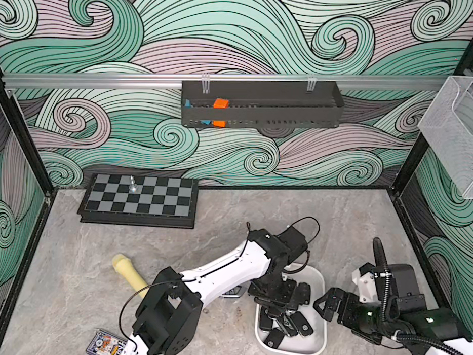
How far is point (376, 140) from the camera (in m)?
1.15
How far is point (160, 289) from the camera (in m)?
0.60
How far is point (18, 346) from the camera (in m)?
0.90
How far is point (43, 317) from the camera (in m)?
0.94
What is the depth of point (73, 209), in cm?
117.7
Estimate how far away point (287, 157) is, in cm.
119.1
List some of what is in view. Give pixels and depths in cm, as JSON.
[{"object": "black grey chessboard", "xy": [110, 198], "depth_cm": 115.5}]
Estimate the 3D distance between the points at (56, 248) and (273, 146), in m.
0.73
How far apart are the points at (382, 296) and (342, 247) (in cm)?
45.9
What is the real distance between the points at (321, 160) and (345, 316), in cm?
64.1
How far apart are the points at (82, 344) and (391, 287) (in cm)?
69.9
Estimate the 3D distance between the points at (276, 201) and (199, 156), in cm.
29.2
